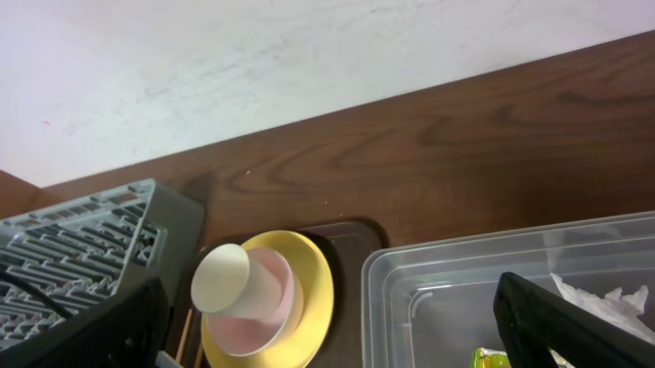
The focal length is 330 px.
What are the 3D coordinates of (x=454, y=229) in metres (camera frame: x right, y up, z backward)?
(0.142, -0.051, -0.361)

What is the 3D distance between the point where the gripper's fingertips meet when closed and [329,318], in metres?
0.29

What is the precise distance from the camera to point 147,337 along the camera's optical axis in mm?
87

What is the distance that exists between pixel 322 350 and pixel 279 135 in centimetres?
35.0

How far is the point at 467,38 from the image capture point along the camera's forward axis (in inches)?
16.29

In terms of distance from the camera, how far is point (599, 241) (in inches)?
9.27

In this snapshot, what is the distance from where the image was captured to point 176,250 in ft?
1.60

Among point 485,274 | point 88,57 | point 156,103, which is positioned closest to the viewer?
point 485,274

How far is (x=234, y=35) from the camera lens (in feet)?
1.48

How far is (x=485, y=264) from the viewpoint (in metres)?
0.28

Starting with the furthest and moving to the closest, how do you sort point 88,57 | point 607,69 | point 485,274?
1. point 88,57
2. point 607,69
3. point 485,274

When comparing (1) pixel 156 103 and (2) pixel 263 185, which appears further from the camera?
(1) pixel 156 103

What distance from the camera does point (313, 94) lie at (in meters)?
0.52

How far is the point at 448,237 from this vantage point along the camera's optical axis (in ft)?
1.18

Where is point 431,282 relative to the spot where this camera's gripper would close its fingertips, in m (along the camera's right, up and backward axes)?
(0.104, -0.062, -0.227)

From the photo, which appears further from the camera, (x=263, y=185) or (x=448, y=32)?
(x=263, y=185)

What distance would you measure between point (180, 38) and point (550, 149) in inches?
19.31

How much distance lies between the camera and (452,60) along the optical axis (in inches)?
17.39

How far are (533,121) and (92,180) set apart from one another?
91.1 centimetres

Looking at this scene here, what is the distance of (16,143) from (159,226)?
549 mm

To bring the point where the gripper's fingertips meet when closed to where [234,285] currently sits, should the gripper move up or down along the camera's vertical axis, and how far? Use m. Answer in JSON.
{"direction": "down", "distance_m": 0.070}

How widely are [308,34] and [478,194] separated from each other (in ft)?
0.96

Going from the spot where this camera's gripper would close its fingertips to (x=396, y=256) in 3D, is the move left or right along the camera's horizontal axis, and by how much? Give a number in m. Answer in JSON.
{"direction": "right", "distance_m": 0.060}

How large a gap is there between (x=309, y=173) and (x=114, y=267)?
34.5cm

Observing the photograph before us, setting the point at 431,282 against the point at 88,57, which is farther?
the point at 88,57

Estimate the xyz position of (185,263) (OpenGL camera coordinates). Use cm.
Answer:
(-21.0, -12.2, -50.0)

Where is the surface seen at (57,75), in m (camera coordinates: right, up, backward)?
(-0.447, 0.181, -0.551)
